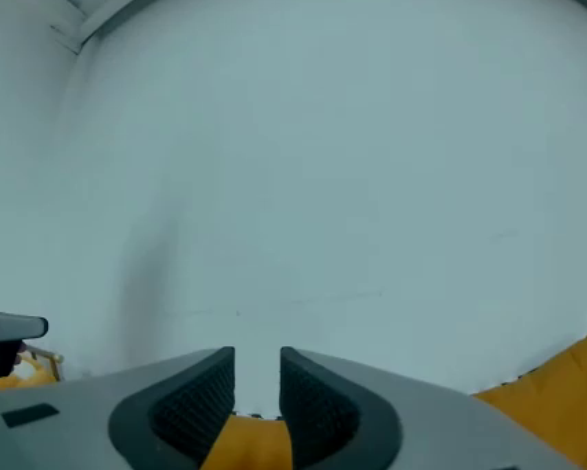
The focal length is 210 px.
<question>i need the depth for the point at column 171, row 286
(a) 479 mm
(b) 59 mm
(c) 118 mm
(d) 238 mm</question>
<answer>a</answer>
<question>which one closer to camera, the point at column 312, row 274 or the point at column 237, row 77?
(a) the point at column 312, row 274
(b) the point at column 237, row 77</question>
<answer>a</answer>
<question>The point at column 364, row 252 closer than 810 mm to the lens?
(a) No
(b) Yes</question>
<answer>b</answer>
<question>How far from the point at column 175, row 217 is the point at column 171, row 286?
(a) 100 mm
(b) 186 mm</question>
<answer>b</answer>
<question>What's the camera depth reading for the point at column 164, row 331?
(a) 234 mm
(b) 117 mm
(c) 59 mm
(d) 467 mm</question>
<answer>d</answer>
